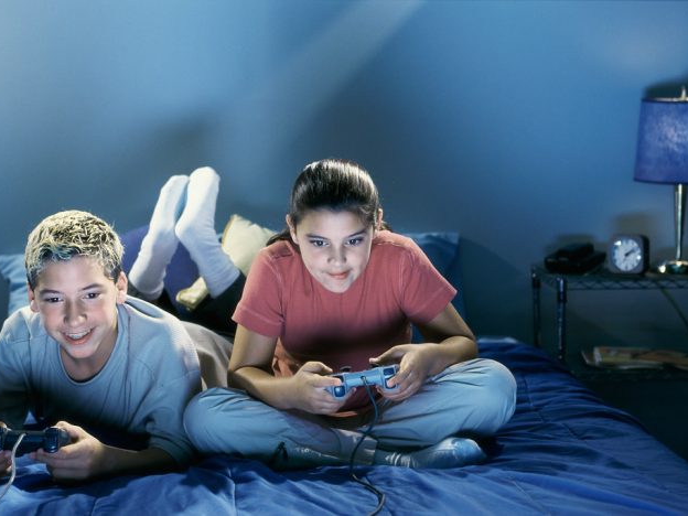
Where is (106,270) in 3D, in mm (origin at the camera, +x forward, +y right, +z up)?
(1792, -458, -24)

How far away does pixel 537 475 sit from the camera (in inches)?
64.1

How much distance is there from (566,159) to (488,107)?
1.01 ft

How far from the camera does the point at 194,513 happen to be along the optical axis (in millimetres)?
1496

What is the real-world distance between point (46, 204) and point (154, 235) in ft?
2.28

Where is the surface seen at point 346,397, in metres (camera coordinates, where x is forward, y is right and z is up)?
(1.75, 0.01, -0.26)

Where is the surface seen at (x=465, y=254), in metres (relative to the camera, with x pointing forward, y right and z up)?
(3.09, 0.40, 0.01)

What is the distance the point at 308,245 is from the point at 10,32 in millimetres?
1592

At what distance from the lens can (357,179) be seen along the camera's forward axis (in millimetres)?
1922

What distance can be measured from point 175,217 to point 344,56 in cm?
81

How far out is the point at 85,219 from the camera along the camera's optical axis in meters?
1.82

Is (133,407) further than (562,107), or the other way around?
(562,107)

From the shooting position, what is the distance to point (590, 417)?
79.7 inches

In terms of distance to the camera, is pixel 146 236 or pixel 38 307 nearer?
pixel 38 307

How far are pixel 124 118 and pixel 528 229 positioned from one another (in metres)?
1.37

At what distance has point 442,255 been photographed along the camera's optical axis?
2.86m

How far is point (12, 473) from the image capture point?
1557mm

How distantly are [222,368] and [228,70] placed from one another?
46.9 inches

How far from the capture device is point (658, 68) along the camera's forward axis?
3.02 m

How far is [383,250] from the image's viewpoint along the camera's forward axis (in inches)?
80.5

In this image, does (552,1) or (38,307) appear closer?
(38,307)
